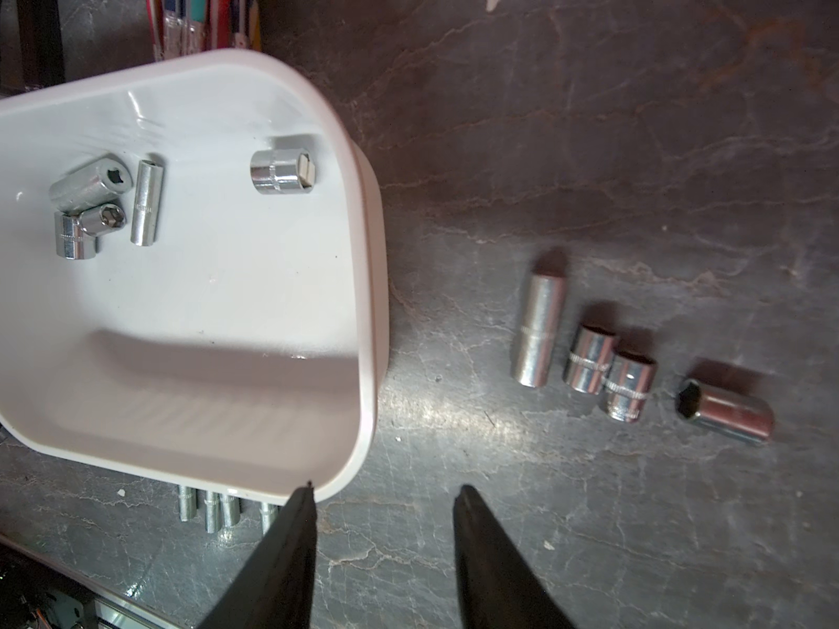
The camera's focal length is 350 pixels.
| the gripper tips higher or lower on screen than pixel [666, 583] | higher |
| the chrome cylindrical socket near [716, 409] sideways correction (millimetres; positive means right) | 133 |
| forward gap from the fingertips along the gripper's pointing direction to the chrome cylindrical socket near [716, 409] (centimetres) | 5 |
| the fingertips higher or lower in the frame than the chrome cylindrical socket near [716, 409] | lower |
